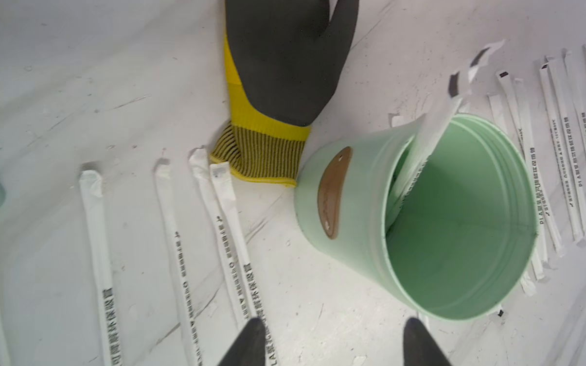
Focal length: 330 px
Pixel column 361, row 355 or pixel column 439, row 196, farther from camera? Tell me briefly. That's pixel column 361, row 355.
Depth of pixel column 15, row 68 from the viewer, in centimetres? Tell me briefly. The depth is 25.1 centimetres.
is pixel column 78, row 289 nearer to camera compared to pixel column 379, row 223 Nope.
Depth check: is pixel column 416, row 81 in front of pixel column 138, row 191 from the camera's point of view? Nope.
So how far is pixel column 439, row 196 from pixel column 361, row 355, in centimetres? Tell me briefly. About 16.5 centimetres.
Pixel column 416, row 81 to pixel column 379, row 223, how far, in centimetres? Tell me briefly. The distance is about 23.5 centimetres.
